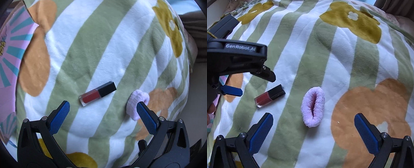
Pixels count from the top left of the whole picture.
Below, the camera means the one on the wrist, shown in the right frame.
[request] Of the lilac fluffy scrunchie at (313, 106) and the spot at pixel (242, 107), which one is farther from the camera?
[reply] The spot at pixel (242, 107)
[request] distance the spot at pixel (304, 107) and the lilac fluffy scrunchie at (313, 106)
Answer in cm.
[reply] 2.1 centimetres
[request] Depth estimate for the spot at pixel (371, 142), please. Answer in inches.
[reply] 2.5 inches
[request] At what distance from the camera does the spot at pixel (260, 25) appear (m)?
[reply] 0.323 metres
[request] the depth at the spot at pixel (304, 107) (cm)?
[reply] 17.5 centimetres
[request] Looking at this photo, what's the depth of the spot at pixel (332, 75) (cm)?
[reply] 23.1 centimetres
